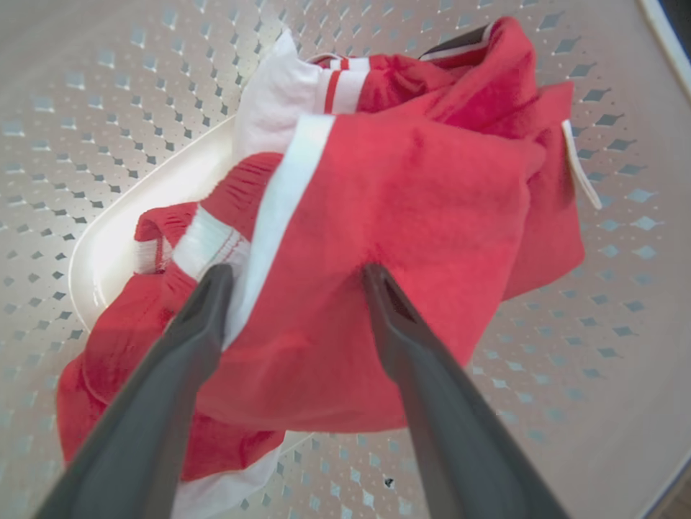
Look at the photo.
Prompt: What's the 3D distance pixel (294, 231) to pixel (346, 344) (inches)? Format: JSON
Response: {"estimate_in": 1.6}

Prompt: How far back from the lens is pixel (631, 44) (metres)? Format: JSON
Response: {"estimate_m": 0.140}

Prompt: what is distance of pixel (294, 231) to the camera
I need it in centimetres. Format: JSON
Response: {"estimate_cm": 9.4}

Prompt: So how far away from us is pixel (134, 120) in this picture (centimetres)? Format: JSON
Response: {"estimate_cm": 14.4}

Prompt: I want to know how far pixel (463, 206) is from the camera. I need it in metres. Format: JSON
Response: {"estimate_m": 0.106}

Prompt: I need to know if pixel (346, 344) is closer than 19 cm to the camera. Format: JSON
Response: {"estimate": true}

